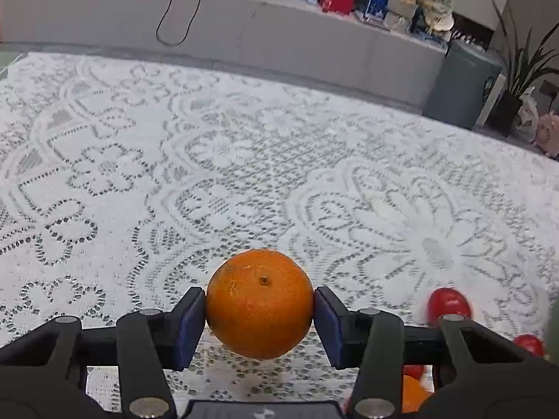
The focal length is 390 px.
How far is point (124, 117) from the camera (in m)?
0.345
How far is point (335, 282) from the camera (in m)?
0.249
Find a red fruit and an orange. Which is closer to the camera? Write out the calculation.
Red fruit: pixel (445, 301), depth ≈ 22.2 cm
Orange: pixel (259, 296), depth ≈ 13.8 cm
Comparison: 13.8 < 22.2
Answer: orange
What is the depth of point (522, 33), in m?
1.615
